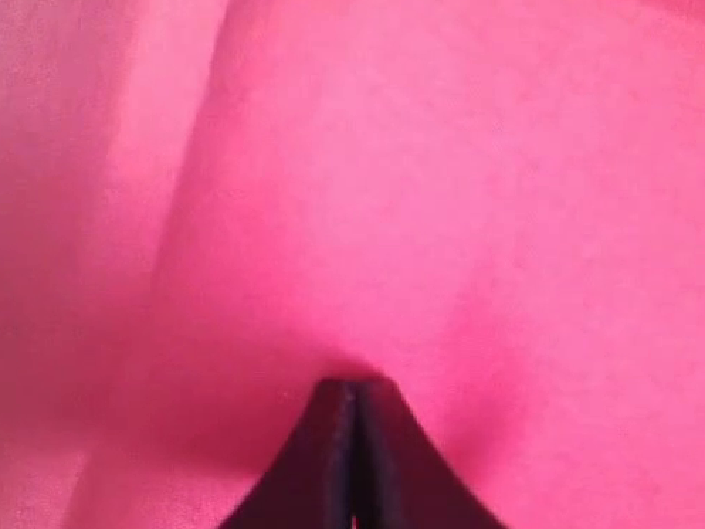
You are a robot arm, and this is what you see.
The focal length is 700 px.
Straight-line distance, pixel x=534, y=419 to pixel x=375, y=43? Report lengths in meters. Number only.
0.064
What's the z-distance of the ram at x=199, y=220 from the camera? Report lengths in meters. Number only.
Not visible
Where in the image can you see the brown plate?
Brown plate not found
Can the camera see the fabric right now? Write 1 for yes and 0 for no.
1
